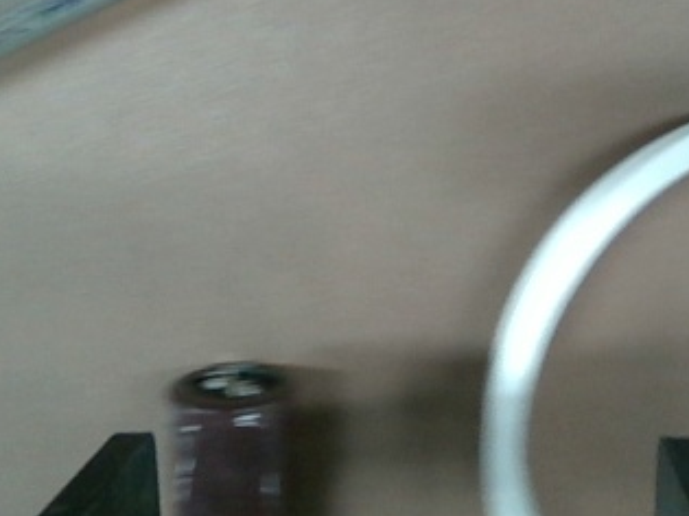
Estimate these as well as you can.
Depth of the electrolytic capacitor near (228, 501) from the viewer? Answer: I'd estimate 20.9 cm.
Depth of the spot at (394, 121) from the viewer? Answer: I'd estimate 20.8 cm.
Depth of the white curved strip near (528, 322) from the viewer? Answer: I'd estimate 18.6 cm.
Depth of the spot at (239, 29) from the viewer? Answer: I'd estimate 21.0 cm.
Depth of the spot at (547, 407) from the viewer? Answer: I'd estimate 21.5 cm.
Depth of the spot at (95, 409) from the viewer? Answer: I'd estimate 23.8 cm.
